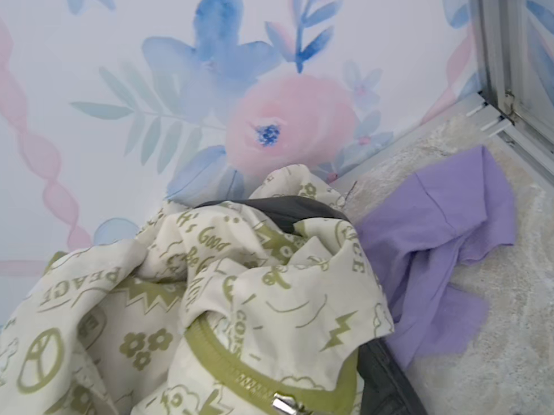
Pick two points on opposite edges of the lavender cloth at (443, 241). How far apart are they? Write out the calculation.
Real size ≈ 15.0 cm
Edge pixels: (422, 168), (471, 340)
Size in pixels = √((471 − 422)² + (340 − 168)²) = 179 px
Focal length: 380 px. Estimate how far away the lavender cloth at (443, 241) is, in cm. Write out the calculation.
Distance = focal length × real size / size in pixels = 380 × 15.0 / 179 = 31.8 cm
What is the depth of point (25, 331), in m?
0.219
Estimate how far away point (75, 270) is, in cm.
24.2
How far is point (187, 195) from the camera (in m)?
0.431
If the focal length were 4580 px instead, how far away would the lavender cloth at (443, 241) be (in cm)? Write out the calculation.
Distance = focal length × real size / size in pixels = 4580 × 15.0 / 179 = 383.8 cm
